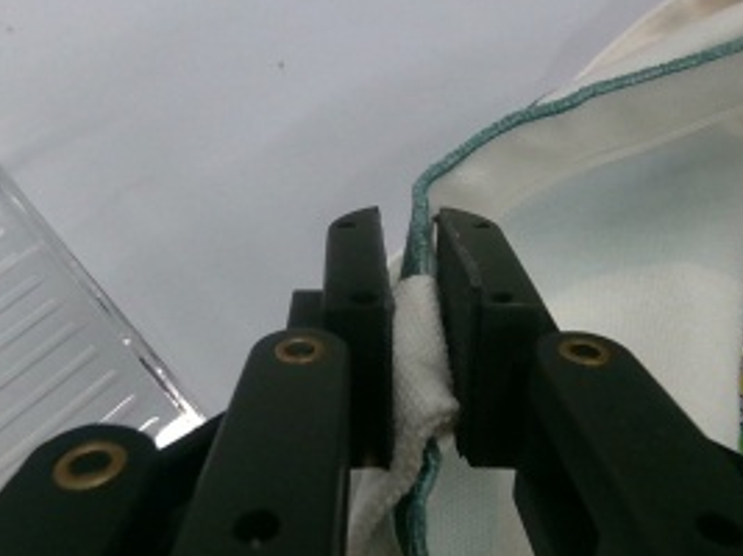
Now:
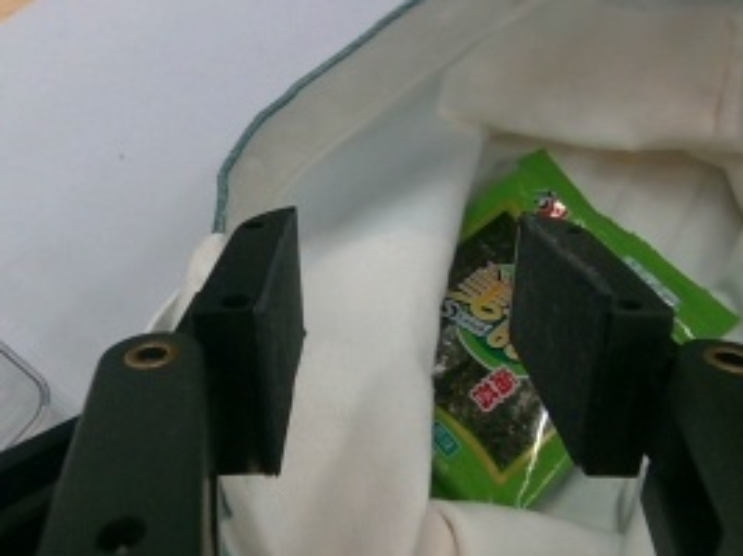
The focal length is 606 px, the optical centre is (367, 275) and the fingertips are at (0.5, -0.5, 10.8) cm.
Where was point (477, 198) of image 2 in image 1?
out of view
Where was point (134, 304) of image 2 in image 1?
[282, 271]
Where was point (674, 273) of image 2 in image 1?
out of view
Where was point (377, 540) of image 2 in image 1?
out of view
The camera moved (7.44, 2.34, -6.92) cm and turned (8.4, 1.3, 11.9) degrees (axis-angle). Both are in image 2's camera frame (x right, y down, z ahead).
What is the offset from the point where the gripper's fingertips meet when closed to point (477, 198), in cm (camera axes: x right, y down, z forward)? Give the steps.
Match in image 1: out of view, so can't triangulate
Estimated depth ≈ 27.5 cm
Right of the camera = (x - centre x) · depth / focal length = (477 - 367) · 27.5 / 606 = 5.0 cm
Down from the camera = (y - centre y) · depth / focal length = (198 - 275) · 27.5 / 606 = -3.5 cm
Offset = (right, down, depth) - fingertips = (5.0, -3.5, 27.5) - (0.5, -0.5, 10.8) = (4.5, -3.0, 16.7) cm
Would closing now pinch that exact spot? no
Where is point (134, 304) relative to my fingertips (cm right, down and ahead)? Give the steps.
Match in image 1: (282, 271)
Lens distortion: small
With the camera's turn undone = (282, 271) rotated by (-8.4, -1.3, -11.9) degrees = (277, 379)
Disparity in x = 277 - 134 = 143 px
Pixels from centre = 277 - 367 = -90 px
Depth = (focal length · move right - pixels from centre · move ahead) / disparity = (606 · 7.44 - (-90) · (-6.92)) / 143 = (4508.64 - 622.8) / 143 = 3885.84 / 143 = 27.2 cm
Right of the camera = (x - centre x) · depth / focal length = (134 - 367) · 27.2 / 606 = -10.5 cm
Down from the camera = (y - centre y) · depth / focal length = (304 - 275) · 27.2 / 606 = 1.3 cm
Offset = (right, down, depth) - fingertips = (-10.5, 1.3, 27.2) - (0.5, -0.5, 10.8) = (-11.0, 1.8, 16.4) cm
Would closing now pinch that exact spot? no
